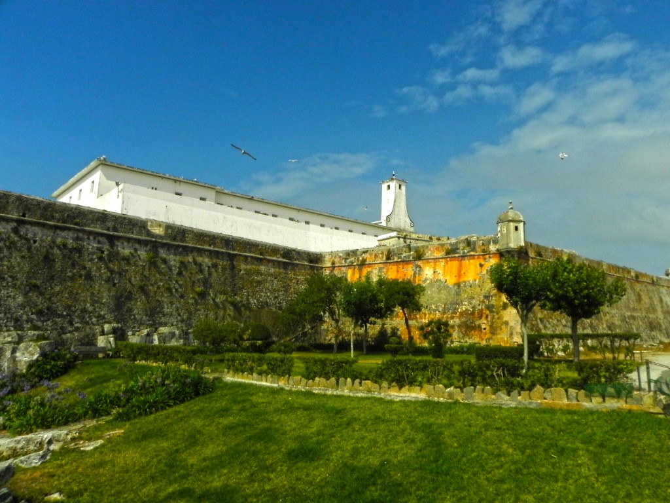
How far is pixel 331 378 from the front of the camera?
41.1 ft

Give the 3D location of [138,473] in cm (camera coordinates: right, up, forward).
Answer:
(-334, -378, 884)

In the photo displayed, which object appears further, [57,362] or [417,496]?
[57,362]

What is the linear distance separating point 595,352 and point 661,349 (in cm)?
907

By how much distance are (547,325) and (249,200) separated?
69.2 ft

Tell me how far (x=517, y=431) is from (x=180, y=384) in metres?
8.27

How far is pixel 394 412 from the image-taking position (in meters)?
9.62

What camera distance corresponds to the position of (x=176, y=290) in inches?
961

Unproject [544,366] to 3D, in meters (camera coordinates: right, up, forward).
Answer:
(4.44, -2.44, 11.05)

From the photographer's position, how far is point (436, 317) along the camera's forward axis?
2617cm

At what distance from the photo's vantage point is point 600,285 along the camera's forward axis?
56.2 feet

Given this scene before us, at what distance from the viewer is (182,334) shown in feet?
78.5

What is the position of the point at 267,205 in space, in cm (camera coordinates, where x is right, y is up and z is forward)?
(-481, 326, 3731)

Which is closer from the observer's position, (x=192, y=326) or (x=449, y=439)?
(x=449, y=439)

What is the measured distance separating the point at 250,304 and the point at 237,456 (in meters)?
19.0

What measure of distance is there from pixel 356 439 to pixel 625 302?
2935cm

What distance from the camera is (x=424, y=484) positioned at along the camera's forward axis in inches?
273

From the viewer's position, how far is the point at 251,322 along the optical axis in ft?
87.6

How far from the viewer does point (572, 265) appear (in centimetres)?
1755

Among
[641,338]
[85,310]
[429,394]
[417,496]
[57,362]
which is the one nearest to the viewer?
[417,496]

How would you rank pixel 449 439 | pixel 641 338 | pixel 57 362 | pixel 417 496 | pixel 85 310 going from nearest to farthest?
pixel 417 496, pixel 449 439, pixel 57 362, pixel 85 310, pixel 641 338

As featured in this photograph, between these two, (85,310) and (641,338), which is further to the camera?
(641,338)

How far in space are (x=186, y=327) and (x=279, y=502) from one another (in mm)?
18122
